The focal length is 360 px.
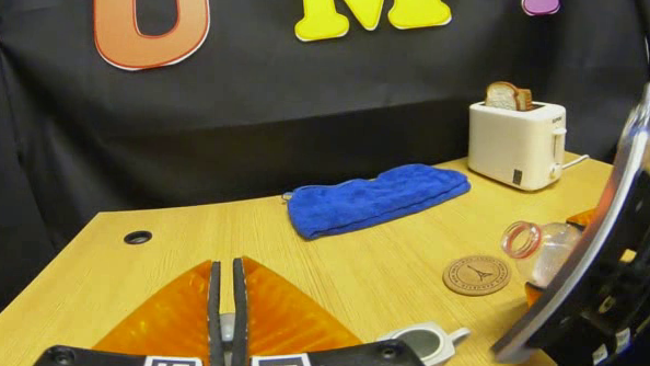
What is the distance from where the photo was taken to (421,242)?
1.659 feet

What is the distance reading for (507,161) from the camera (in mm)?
598

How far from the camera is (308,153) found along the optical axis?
27.09 inches

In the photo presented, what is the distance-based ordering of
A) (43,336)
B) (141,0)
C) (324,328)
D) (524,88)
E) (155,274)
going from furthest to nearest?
(524,88) > (141,0) > (155,274) > (43,336) > (324,328)

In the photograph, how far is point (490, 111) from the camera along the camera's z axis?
0.611m

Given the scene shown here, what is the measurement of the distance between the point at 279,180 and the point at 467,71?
476mm

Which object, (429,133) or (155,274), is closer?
(155,274)

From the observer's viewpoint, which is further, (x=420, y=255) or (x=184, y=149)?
(x=184, y=149)

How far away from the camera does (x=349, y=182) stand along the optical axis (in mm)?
692

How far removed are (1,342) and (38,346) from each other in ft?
0.174

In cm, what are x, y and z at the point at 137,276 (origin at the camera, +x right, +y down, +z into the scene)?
(-25.1, 16.4, 43.2)

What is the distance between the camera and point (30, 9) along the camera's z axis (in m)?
0.473

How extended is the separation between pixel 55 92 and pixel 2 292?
0.557 meters

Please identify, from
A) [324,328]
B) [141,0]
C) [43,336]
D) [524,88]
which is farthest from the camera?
[524,88]

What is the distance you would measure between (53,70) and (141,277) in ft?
1.755

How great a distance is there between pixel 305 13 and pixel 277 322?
644 millimetres

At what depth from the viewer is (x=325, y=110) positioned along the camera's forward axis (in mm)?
655

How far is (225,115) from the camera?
63.1 cm

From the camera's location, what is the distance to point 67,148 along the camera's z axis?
61.5cm

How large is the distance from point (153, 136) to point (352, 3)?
1.646ft

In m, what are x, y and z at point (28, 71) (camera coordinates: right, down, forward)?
(-0.637, -0.252, 0.522)

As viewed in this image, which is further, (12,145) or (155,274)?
(12,145)

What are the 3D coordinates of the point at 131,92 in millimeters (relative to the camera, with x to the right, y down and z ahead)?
(-377, -195, 589)
